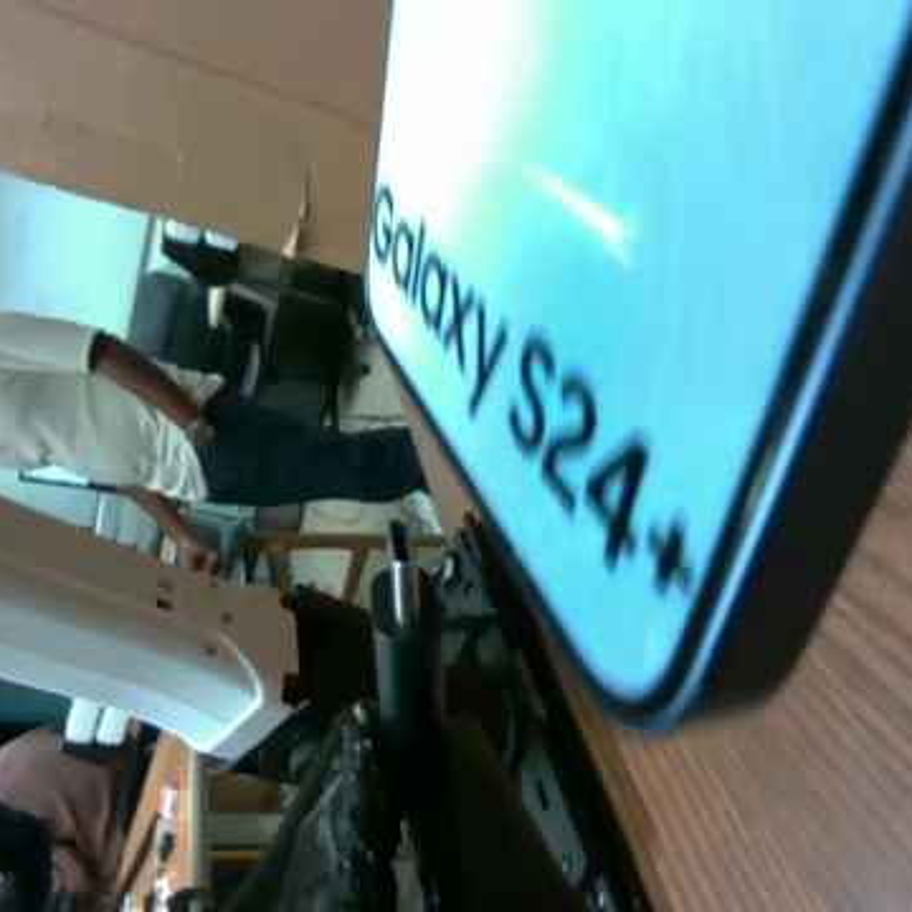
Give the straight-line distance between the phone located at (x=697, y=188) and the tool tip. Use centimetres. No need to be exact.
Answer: 7 centimetres
